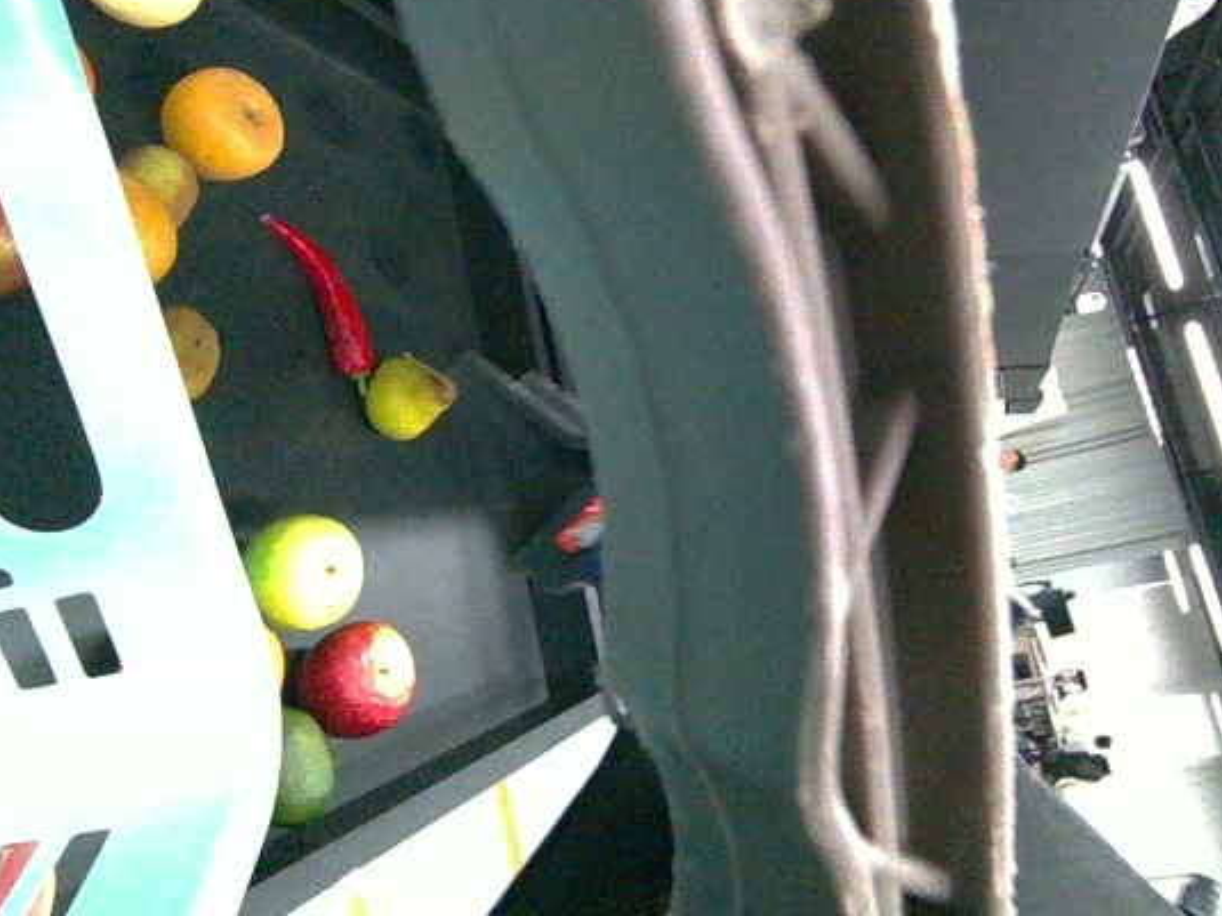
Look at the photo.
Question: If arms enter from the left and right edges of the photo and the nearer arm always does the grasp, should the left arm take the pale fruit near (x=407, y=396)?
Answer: yes

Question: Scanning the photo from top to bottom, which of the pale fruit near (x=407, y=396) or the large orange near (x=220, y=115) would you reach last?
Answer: the pale fruit

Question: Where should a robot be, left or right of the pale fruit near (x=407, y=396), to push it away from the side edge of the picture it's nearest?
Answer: left

